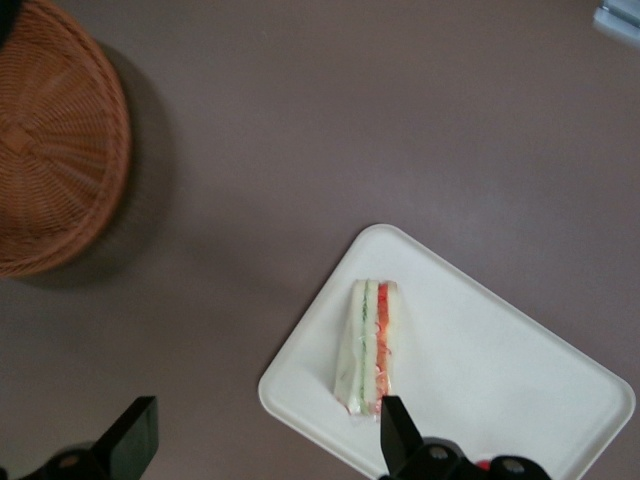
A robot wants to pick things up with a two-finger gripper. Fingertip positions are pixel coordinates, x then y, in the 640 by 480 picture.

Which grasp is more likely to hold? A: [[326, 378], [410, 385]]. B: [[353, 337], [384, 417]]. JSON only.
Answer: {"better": "A", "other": "slips"}

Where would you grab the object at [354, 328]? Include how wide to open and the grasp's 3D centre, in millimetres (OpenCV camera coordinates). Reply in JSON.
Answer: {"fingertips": [[325, 373], [414, 382]], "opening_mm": 87, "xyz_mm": [46, 131, 381]}

